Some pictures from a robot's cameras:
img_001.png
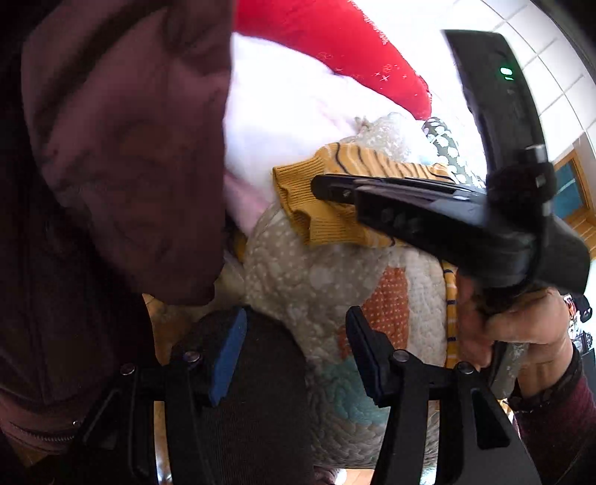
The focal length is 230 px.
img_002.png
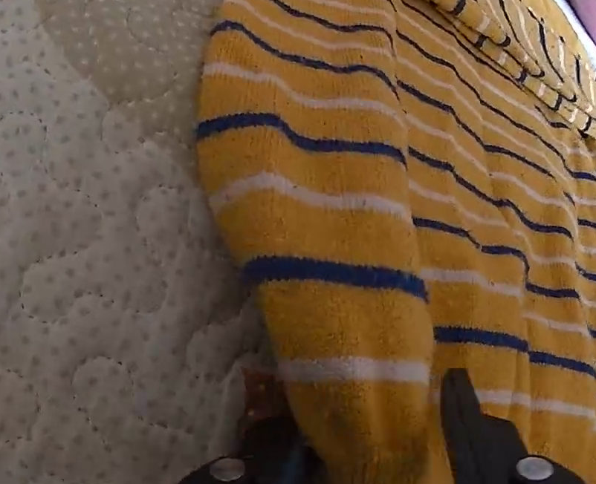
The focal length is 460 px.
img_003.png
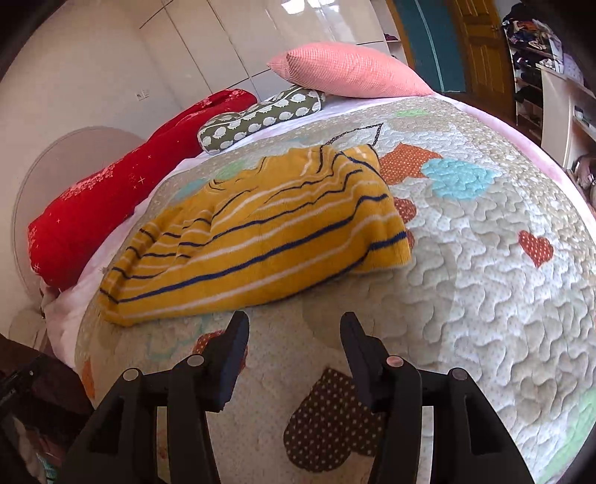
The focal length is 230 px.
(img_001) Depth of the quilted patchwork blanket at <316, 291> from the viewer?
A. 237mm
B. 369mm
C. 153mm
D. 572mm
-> C
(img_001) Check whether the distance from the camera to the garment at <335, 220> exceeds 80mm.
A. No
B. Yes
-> B
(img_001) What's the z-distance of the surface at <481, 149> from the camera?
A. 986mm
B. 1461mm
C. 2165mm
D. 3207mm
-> B
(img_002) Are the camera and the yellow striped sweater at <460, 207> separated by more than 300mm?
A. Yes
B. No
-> B
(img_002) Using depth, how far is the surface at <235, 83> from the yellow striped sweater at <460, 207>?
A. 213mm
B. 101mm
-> B
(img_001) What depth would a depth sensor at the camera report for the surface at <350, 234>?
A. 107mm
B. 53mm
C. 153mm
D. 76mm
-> C
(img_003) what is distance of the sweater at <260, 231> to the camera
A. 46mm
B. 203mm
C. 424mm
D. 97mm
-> B
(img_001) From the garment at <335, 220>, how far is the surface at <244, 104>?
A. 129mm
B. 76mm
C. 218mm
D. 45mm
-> A
